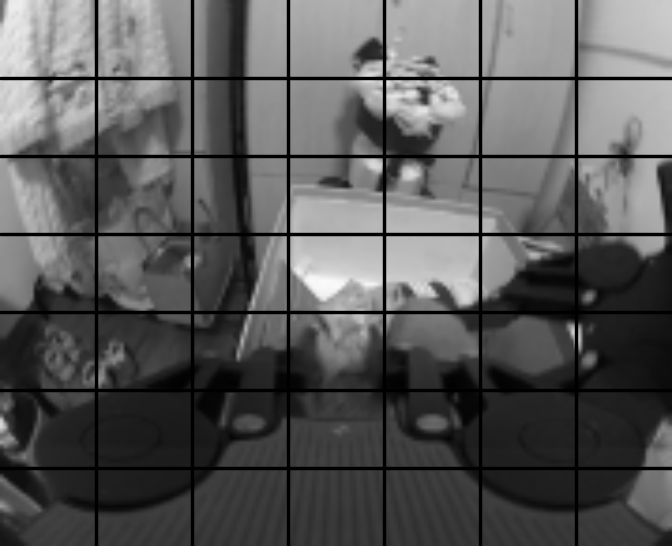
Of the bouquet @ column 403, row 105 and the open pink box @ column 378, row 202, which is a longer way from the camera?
the bouquet
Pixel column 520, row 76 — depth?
29.2 inches
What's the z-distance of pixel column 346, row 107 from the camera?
31.9 inches
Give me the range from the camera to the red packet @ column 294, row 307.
9.1 inches
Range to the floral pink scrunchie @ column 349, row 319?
5.4 inches
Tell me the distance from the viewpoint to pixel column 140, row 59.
23.5 inches
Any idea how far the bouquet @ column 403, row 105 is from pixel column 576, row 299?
21.3 inches
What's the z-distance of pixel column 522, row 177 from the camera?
38.3 inches
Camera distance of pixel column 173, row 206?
42.4 inches
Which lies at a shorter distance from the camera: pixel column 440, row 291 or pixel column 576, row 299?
pixel column 576, row 299
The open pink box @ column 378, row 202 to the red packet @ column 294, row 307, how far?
4.8 inches
